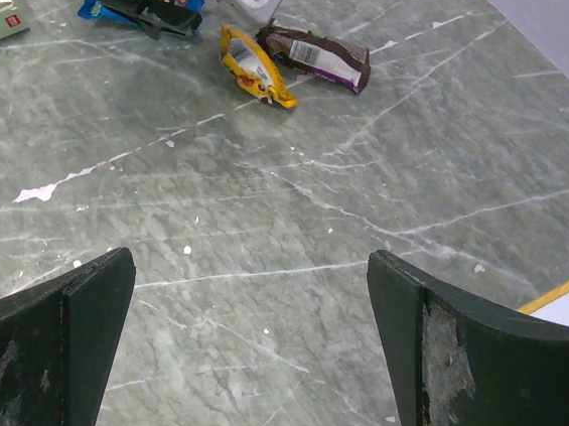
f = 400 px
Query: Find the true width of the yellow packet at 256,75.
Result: Roughly 4.0 cm
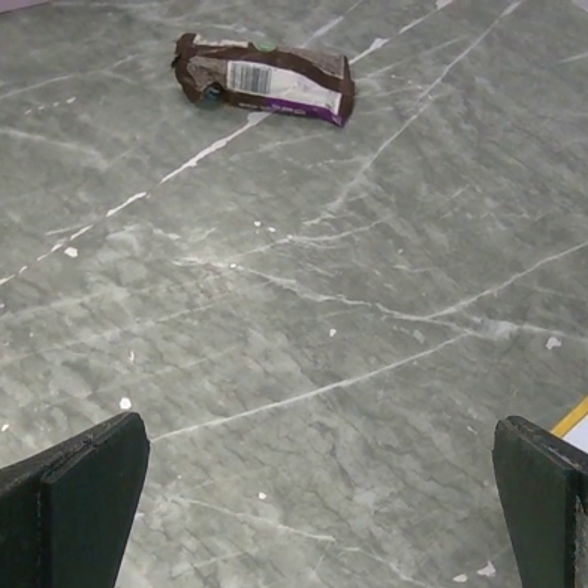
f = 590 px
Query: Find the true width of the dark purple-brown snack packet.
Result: Roughly 4.4 cm
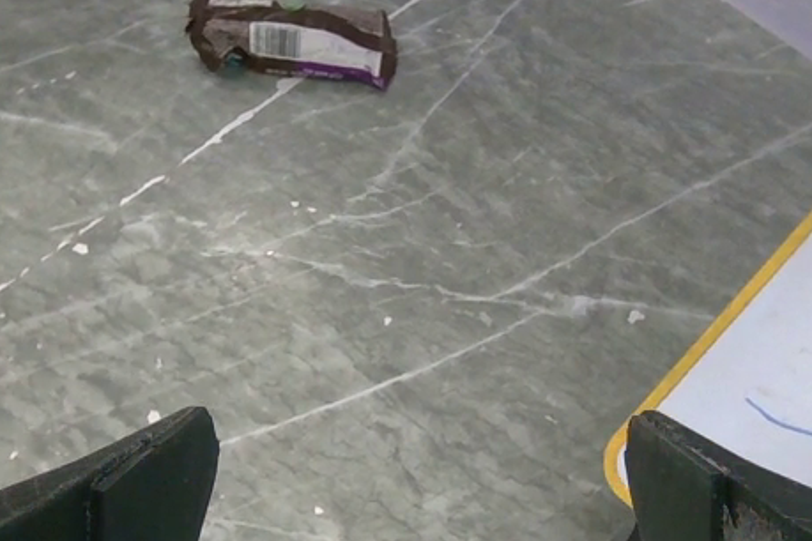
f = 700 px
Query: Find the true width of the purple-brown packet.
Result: Roughly 4.0 cm
